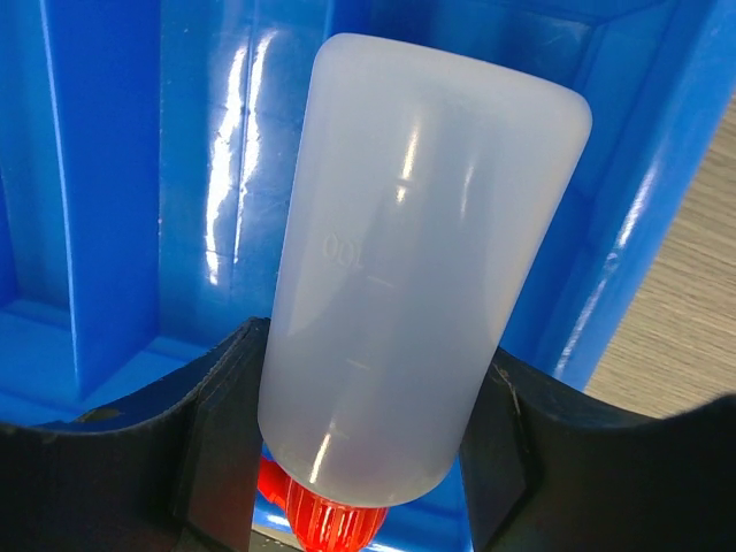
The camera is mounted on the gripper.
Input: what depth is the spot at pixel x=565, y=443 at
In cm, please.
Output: The spot at pixel x=565, y=443 sits 6.5 cm from the camera.
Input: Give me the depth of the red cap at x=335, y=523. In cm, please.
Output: Relative to the camera, the red cap at x=335, y=523 sits at a depth of 13.2 cm.
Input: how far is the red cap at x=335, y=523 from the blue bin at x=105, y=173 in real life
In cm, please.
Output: The blue bin at x=105, y=173 and the red cap at x=335, y=523 sit about 15.2 cm from each other.
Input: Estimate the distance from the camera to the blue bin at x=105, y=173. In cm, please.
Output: The photo places the blue bin at x=105, y=173 at a depth of 17.3 cm.
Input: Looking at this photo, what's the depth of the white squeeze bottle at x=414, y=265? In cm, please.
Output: The camera is separated from the white squeeze bottle at x=414, y=265 by 9.3 cm.
